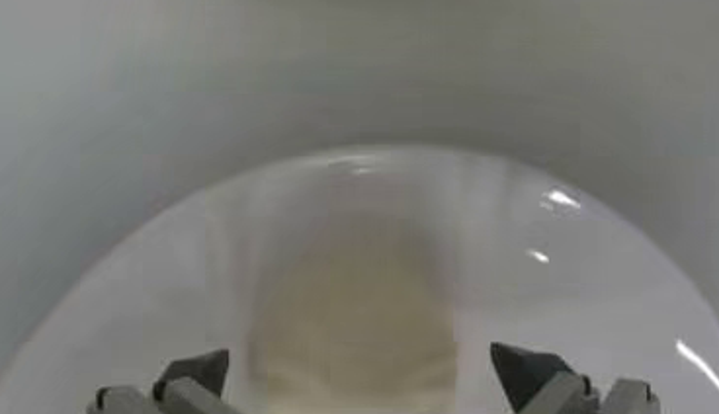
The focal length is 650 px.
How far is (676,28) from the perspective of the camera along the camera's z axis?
0.28 meters

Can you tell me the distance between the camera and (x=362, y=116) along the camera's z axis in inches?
9.98

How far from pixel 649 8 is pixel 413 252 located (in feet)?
0.48

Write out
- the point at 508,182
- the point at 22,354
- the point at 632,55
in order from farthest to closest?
the point at 632,55 > the point at 508,182 > the point at 22,354

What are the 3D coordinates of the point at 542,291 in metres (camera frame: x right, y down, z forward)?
(0.072, 0.033, 0.256)

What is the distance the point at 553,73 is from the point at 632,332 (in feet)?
0.36

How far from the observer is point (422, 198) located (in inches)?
9.56

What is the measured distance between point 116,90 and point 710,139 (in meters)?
0.24

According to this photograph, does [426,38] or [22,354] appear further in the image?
[426,38]

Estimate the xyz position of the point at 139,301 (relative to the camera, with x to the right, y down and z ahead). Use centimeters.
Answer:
(-7.7, 3.3, 22.3)

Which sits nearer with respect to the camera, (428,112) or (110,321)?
(110,321)

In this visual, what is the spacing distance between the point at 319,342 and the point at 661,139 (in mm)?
167

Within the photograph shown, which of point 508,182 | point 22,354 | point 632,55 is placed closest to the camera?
point 22,354

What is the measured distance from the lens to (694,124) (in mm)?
279

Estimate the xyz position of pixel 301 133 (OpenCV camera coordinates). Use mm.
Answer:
(-23, -28, 249)

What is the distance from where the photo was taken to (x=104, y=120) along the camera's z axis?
0.24 metres

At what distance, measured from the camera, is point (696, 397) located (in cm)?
25.9

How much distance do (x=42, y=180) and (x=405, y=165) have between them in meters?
0.13

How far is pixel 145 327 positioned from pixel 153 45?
10.4cm

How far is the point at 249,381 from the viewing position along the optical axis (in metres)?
0.24

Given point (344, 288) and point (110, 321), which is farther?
point (344, 288)

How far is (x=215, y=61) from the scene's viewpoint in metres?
0.24

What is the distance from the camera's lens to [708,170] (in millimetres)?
279
